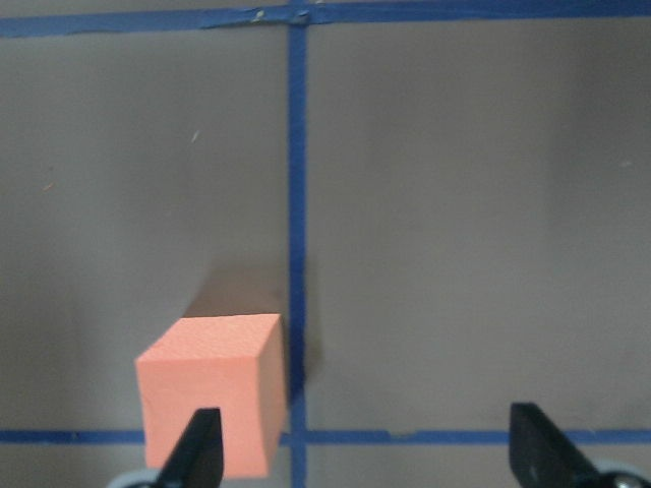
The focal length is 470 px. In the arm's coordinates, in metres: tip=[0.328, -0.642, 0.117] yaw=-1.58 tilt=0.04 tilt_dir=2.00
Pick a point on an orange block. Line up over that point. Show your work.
Orange block: at (211, 361)
Where the gripper would land: (356, 323)
Error right in the picture ≈ -0.068 m
Error up in the picture ≈ -0.002 m
Picture right, in the arm's axes = (cos(yaw), sin(yaw)) = (cos(-1.58), sin(-1.58)) = (-0.009, -1.000)
Picture up, in the arm's axes = (-sin(yaw), cos(yaw)) = (1.000, -0.009)
Move = error right × picture right + error up × picture up = -0.068 × (-0.009, -1.000) + (-0.002) × (1.000, -0.009) = (-0.001, 0.068) m
New position = tip + move = (0.328, -0.642) + (-0.001, 0.068) = (0.327, -0.574) m
Distance to move = √((-0.001)² + 0.068²) = 0.068 m
Lined up to begin with (within 0.02 m)? 0.068 ≥ 0.02, so no
